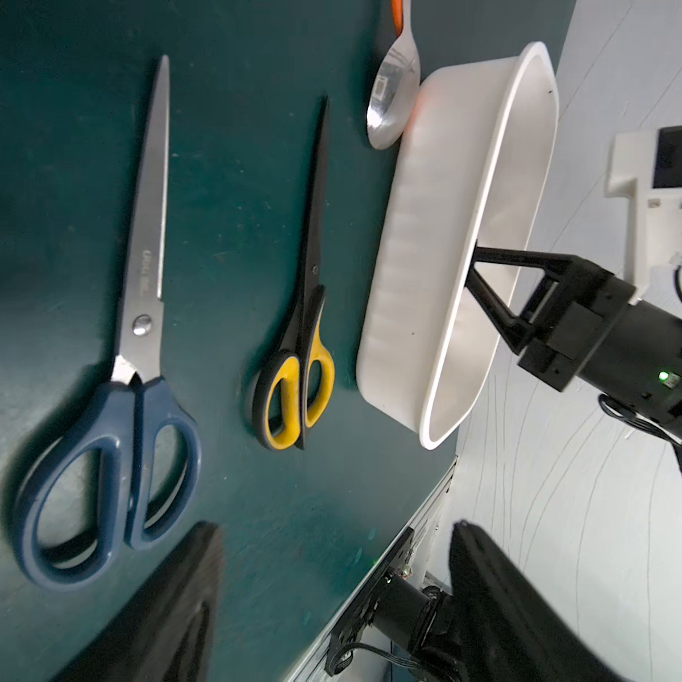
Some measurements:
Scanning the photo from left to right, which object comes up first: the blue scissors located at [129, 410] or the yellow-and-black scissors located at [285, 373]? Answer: the blue scissors
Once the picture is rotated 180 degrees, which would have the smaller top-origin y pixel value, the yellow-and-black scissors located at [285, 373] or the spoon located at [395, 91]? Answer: the yellow-and-black scissors
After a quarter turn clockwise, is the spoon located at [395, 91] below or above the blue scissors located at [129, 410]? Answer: below
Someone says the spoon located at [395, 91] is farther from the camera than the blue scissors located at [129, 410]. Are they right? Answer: yes
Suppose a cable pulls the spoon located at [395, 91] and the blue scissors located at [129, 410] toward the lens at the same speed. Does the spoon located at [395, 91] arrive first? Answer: no
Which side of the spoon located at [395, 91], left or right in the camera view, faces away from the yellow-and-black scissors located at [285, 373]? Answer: right
